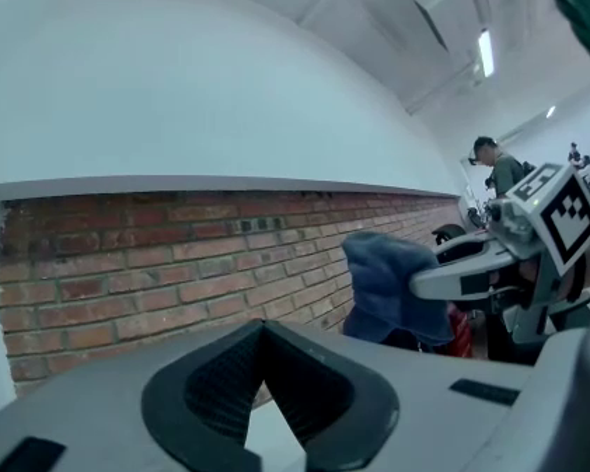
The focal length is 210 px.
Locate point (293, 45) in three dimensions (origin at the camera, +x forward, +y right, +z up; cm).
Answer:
(115.1, 4.2, 131.2)

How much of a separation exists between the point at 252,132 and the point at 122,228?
0.503 meters

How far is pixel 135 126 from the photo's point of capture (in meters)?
0.395

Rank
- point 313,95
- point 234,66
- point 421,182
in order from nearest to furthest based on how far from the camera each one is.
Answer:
point 234,66, point 313,95, point 421,182

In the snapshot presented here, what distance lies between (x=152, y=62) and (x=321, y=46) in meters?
1.684

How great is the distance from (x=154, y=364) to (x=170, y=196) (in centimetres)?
61.1

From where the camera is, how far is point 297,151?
29.85 inches

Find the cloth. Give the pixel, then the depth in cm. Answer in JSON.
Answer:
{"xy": [383, 286], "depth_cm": 20.9}

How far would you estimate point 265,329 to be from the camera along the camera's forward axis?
0.331ft

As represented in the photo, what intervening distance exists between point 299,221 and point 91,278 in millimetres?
721

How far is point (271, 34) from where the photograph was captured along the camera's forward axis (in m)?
1.038

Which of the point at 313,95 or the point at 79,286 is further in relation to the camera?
the point at 313,95

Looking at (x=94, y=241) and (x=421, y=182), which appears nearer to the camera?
(x=94, y=241)

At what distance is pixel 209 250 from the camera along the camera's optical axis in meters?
0.593

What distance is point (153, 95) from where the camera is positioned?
445 millimetres

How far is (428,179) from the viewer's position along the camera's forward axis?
190.9 centimetres

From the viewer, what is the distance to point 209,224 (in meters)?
0.613

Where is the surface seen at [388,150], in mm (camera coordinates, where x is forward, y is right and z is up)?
(1419, 685, 596)
